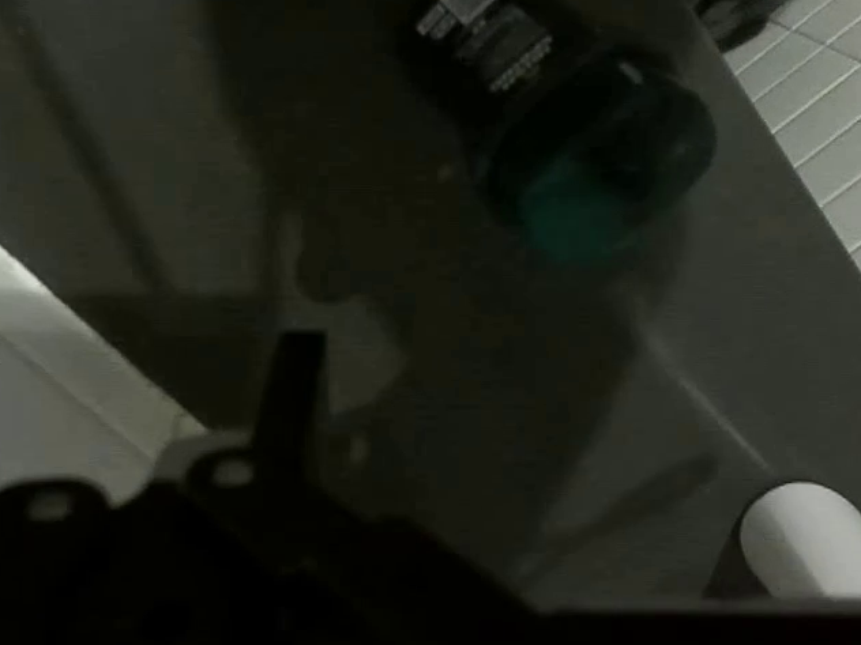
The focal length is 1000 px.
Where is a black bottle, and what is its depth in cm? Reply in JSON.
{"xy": [587, 132], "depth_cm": 18.4}
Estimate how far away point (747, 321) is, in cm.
36.6
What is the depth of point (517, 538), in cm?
39.9
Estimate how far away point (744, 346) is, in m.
0.37
